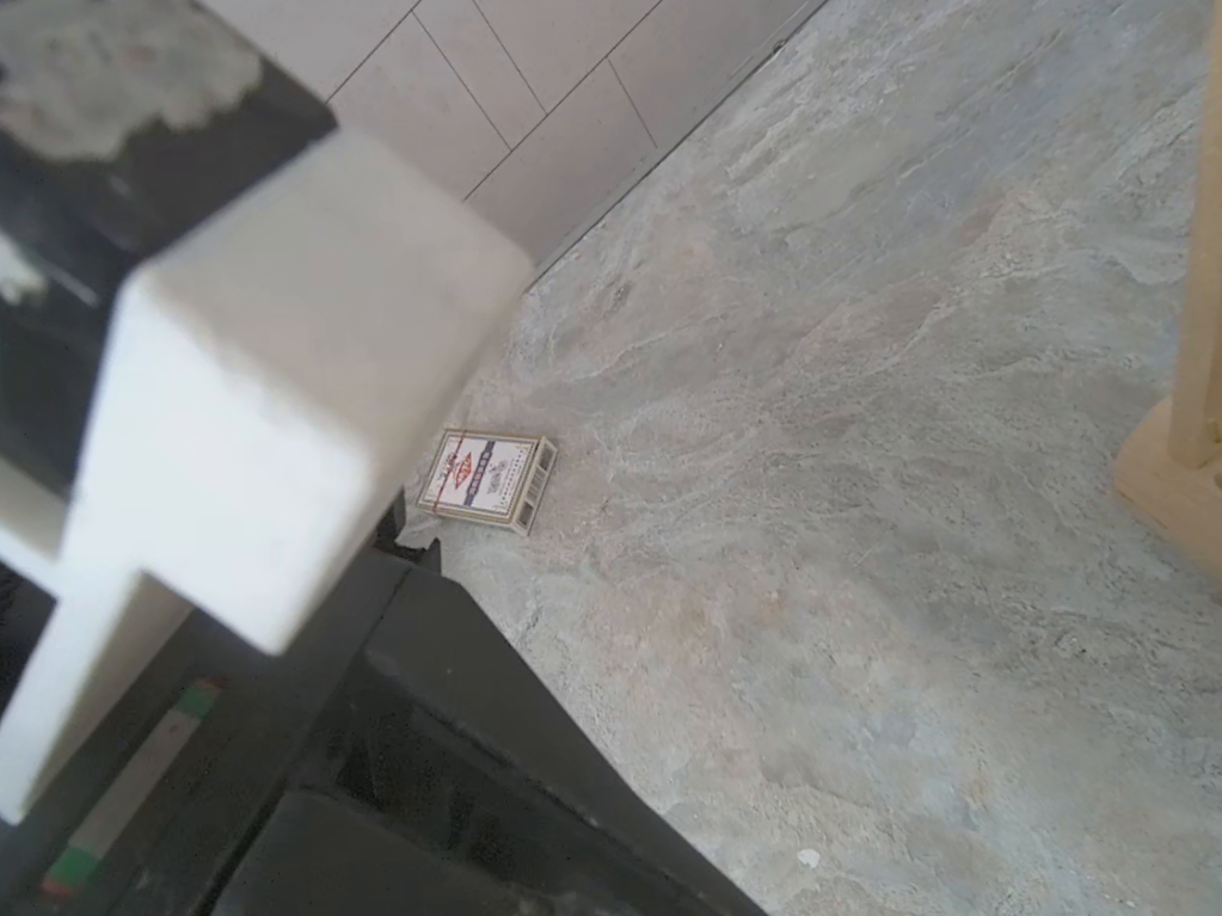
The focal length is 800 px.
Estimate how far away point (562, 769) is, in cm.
12.3
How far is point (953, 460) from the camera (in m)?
0.392
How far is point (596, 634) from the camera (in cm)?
46.3
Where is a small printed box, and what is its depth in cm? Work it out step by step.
Position in the image: (492, 469)
Edge pixels: (478, 521), (496, 433)
Size in the image = √((496 - 478)² + (521 - 433)²) = 90 px
True size ≈ 5.9 cm
Depth = focal length · true size / size in the image = 800 · 5.9 / 90 = 52.4 cm
